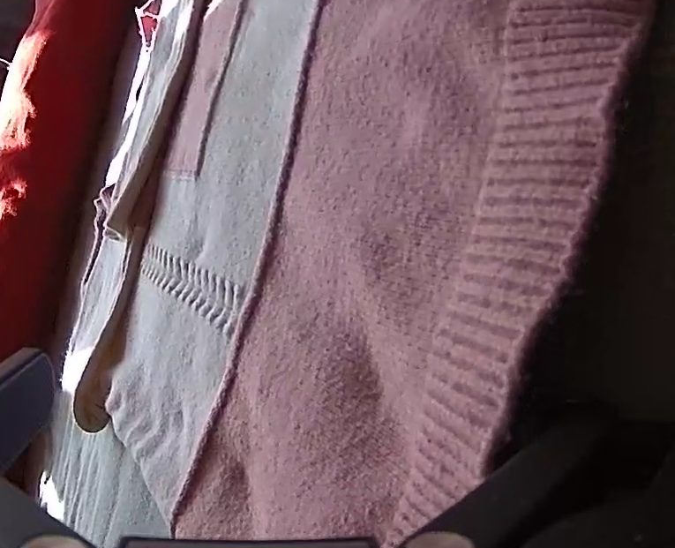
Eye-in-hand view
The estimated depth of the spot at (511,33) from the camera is 0.149 meters.
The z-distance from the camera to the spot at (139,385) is 0.343 meters.
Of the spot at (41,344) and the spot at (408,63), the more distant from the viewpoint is the spot at (41,344).
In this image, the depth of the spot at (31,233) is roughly 0.738 meters.
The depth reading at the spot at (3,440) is 0.111 meters.
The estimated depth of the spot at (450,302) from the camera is 0.148 meters.
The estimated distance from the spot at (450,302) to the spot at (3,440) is 0.099 meters.
